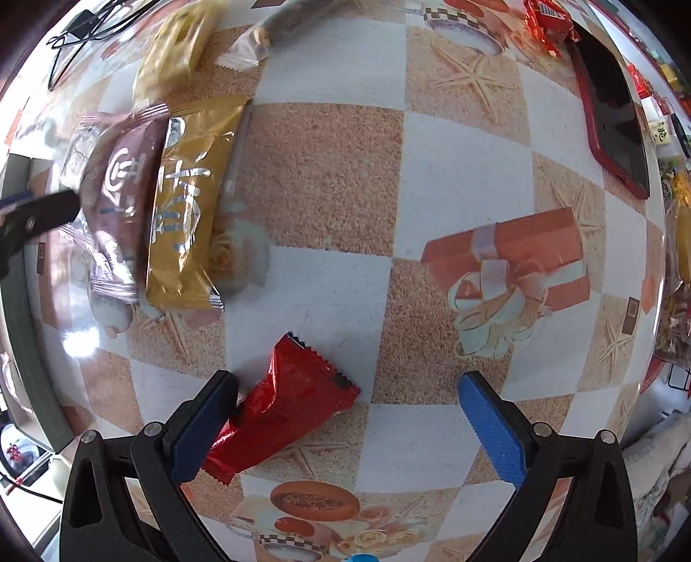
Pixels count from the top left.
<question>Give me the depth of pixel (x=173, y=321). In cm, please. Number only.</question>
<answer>10.9</answer>
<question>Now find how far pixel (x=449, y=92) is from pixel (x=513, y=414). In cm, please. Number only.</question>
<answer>14.0</answer>
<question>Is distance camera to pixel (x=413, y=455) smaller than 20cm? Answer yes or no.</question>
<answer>yes</answer>
